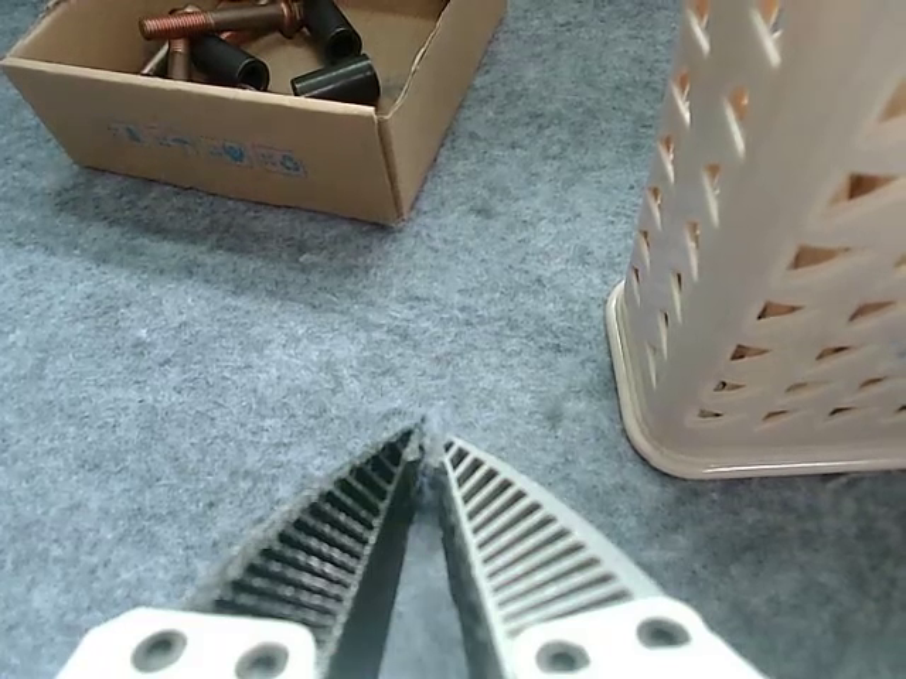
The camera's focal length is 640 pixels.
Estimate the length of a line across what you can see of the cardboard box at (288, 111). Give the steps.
True size ~ 16.1 cm
Edges: (36, 111), (455, 111)
Apparent size = 455 - 36 = 419 px
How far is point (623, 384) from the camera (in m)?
0.192
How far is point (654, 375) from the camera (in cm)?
16.8
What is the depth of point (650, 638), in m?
0.077
